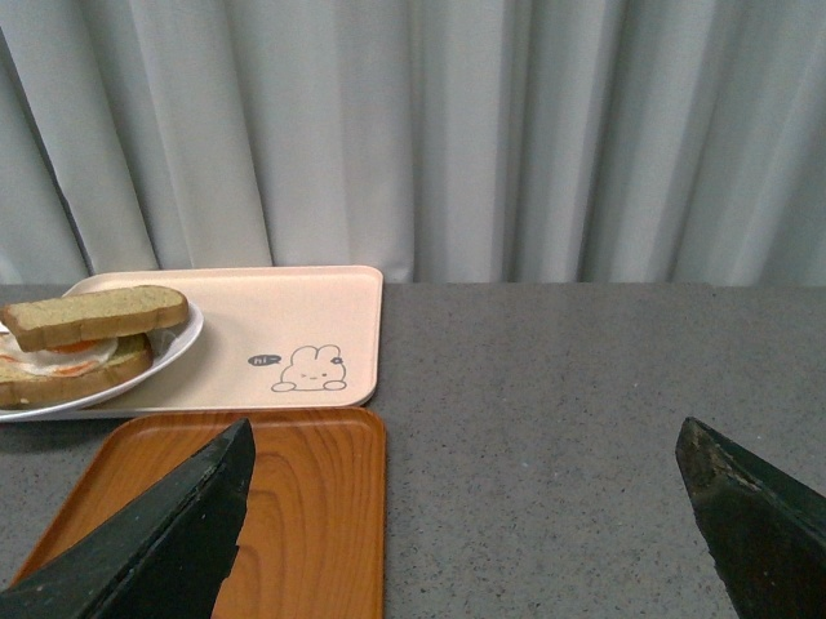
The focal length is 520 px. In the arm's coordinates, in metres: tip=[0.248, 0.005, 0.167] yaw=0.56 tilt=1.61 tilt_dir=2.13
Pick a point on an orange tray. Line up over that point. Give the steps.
Orange tray: pixel (271, 516)
Spot straight below the gripper: below the picture
Error right in the picture ≈ -0.113 m
Error up in the picture ≈ 0.166 m
Picture right, in the arm's axes = (cos(yaw), sin(yaw)) = (cos(0.56), sin(0.56)) = (0.847, 0.531)
Picture up, in the arm's axes = (-sin(yaw), cos(yaw)) = (-0.531, 0.847)
Move = error right × picture right + error up × picture up = -0.113 × (0.847, 0.531) + 0.166 × (-0.531, 0.847) = (-0.184, 0.081) m
New position = tip + move = (0.248, 0.005) + (-0.184, 0.081) = (0.064, 0.086) m
Distance to move = √((-0.184)² + 0.081²) = 0.201 m
Lined up already (within 0.02 m)? 0.201 ≥ 0.02, so no
